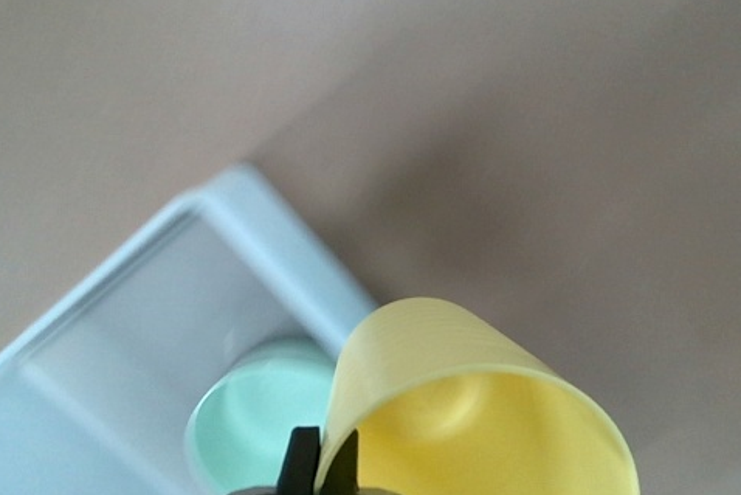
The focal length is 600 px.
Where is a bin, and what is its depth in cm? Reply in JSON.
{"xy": [281, 221], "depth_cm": 37.0}
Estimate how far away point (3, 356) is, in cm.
40.4
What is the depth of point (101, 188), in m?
0.36
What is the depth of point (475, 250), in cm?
37.6
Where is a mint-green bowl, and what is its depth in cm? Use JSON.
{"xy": [250, 405], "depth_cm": 40.9}
